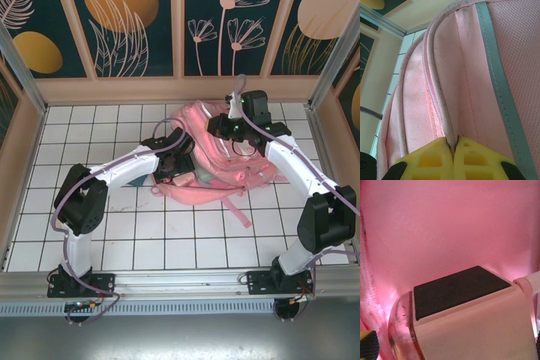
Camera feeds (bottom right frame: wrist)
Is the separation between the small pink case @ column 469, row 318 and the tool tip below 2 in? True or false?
true

